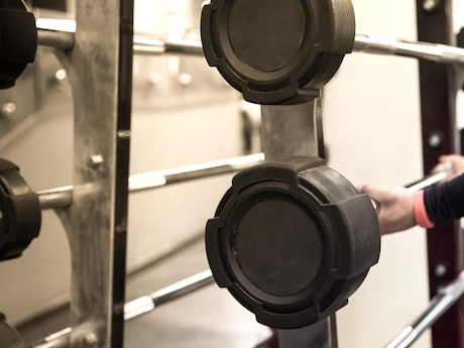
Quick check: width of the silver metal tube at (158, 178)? 0.03 metres
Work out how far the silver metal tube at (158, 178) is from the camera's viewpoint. 1.91 metres
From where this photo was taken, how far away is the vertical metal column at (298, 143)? 1.47 metres
